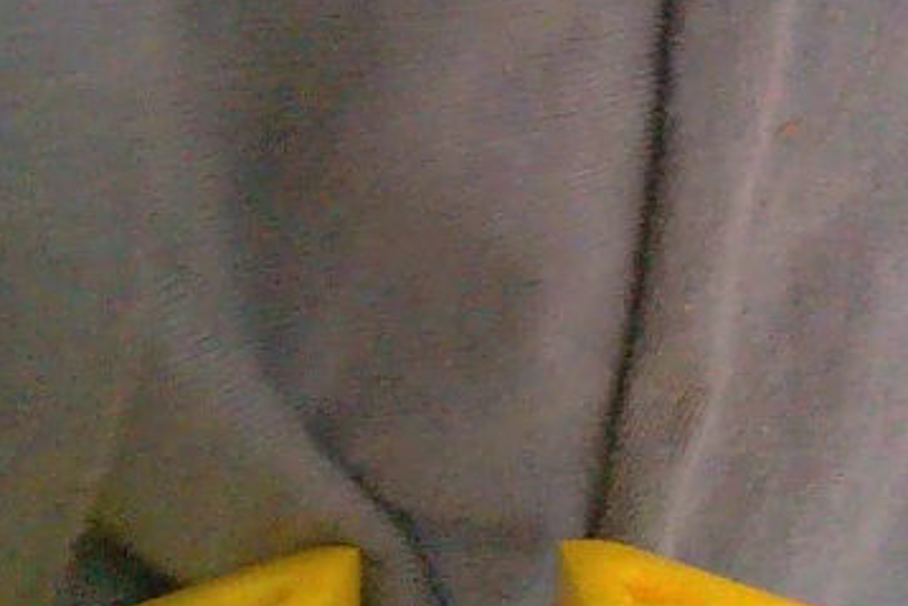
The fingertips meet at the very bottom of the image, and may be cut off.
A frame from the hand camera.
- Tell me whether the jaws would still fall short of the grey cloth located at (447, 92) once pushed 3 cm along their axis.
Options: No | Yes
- No
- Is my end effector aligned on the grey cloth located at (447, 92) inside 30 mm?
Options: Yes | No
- No
